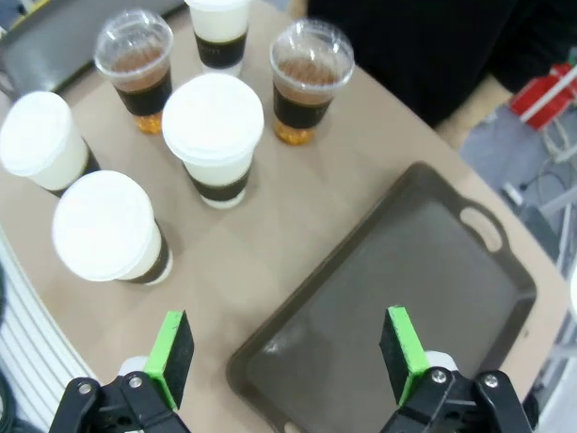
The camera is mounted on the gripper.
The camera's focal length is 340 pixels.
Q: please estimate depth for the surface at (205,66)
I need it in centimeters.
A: 46.8 cm from the camera.
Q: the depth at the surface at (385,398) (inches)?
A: The depth is 14.6 in.
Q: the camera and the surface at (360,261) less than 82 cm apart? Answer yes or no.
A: Yes.
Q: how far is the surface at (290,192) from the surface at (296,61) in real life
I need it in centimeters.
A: Looks like 18.1 cm.
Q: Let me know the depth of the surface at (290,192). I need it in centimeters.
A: About 44.4 cm.
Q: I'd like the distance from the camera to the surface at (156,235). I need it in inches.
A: 11.7 in.
